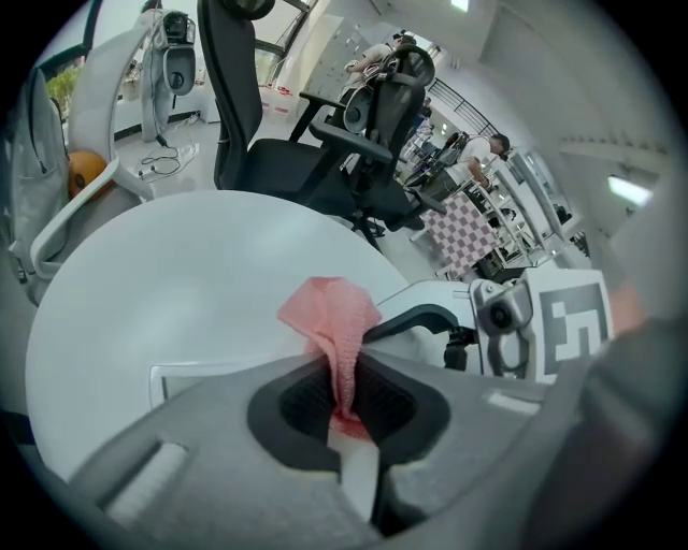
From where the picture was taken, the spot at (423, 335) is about 21 centimetres away.
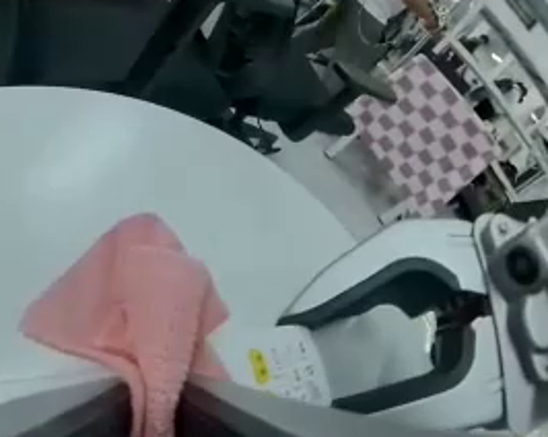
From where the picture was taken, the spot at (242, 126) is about 128 centimetres away.
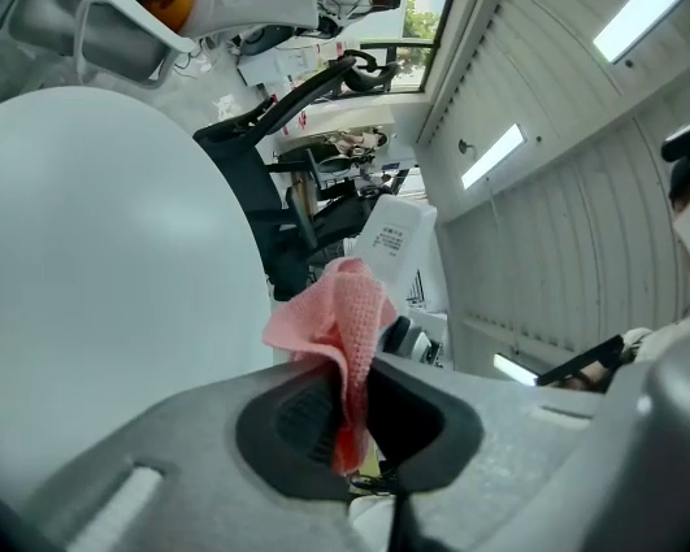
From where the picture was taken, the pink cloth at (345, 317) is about 10 centimetres away.
